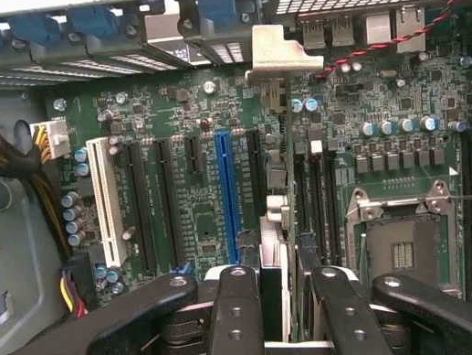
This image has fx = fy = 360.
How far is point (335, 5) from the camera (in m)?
0.192
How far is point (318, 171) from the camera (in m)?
0.241
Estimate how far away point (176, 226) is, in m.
0.239
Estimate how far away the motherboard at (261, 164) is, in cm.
24.6
